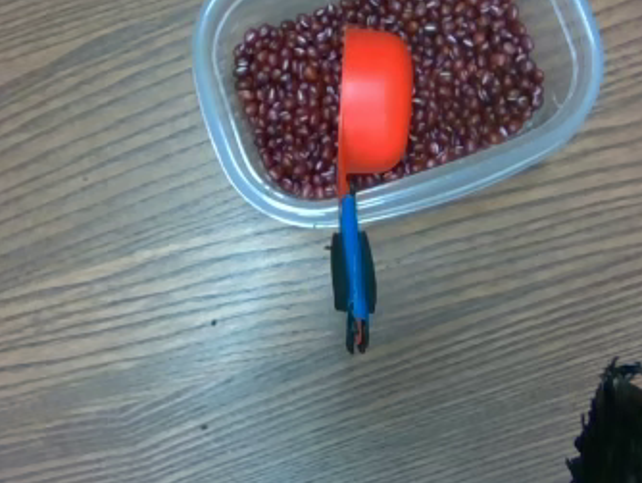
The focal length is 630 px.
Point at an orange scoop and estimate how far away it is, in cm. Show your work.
Position in the image: (375, 83)
Endpoints: (372, 171), (379, 31)
Span in the image = √((379 - 372)² + (171 - 31)²) = 140 px
True span ≈ 5.8 cm
Depth = focal length · true span / span in the image = 630 · 5.8 / 140 = 26.1 cm
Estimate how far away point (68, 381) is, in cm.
31.8
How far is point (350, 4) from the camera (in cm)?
30.1
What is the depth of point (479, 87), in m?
0.29
